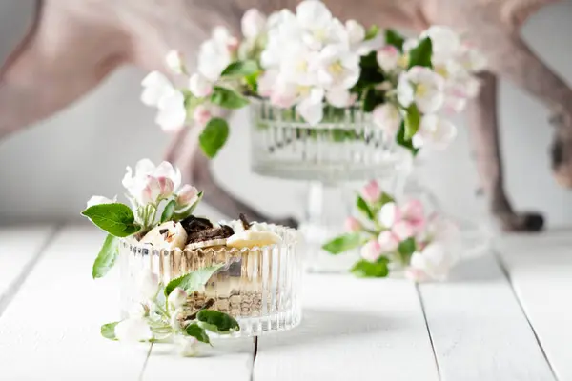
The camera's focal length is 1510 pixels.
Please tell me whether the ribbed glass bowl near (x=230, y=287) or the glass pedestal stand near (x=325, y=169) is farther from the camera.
the glass pedestal stand

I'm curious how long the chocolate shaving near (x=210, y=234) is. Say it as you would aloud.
three centimetres

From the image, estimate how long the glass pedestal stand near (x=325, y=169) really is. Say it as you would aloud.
thirteen centimetres

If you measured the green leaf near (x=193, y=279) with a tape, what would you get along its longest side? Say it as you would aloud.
four centimetres

